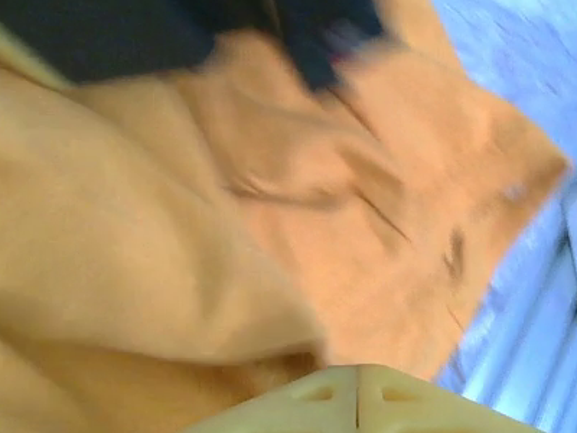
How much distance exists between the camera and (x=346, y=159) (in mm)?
182

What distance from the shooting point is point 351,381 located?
0.084 metres

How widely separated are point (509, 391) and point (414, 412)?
0.682 ft

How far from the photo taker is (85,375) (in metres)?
0.146

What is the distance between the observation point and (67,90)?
0.439ft

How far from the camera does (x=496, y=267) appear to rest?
0.263m

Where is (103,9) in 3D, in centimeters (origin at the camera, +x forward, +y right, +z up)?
(11.4, -3.7, 4.1)

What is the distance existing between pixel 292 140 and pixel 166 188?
0.046 m

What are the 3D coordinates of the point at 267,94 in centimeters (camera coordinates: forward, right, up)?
(17.8, -0.6, 3.8)

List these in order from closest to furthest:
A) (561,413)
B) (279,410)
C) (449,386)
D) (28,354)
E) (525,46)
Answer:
(279,410), (28,354), (449,386), (561,413), (525,46)

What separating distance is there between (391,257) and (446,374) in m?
0.078

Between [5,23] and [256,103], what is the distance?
0.074 m

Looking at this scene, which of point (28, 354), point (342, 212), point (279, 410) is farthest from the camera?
point (342, 212)

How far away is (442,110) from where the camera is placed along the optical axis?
227 millimetres

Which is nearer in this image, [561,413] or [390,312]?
[390,312]

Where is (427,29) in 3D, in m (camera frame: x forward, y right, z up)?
(0.256, 0.065, 0.087)

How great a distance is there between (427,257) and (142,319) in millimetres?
108

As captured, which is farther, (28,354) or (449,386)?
(449,386)

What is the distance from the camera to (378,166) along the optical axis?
0.184m

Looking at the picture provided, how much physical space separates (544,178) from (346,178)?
11.5 cm

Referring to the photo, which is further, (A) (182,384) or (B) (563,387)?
(B) (563,387)

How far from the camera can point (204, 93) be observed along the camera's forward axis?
6.36 inches

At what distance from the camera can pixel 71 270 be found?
129 mm
